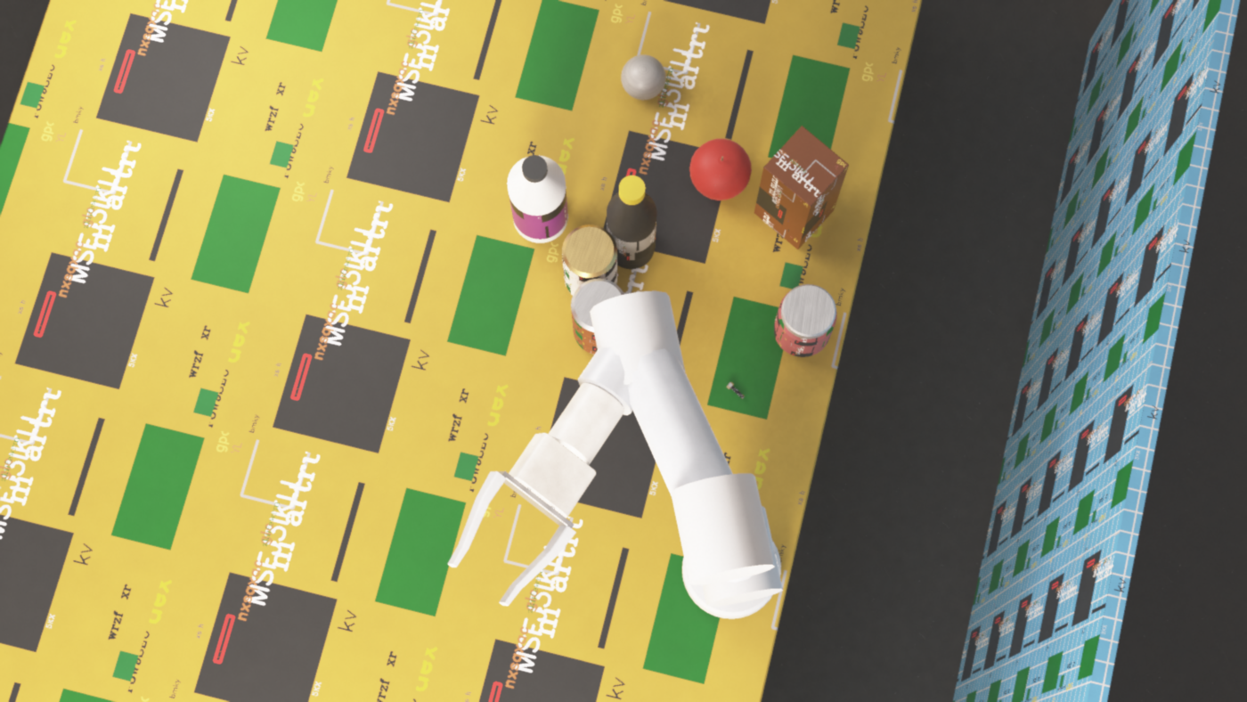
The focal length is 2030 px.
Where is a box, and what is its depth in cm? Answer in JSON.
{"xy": [800, 187], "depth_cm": 238.0}
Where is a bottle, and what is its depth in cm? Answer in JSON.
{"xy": [538, 199], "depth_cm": 240.7}
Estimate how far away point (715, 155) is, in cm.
250.3
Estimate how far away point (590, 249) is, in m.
2.419
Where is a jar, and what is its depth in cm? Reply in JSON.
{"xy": [805, 321], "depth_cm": 242.2}
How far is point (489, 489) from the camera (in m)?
2.142
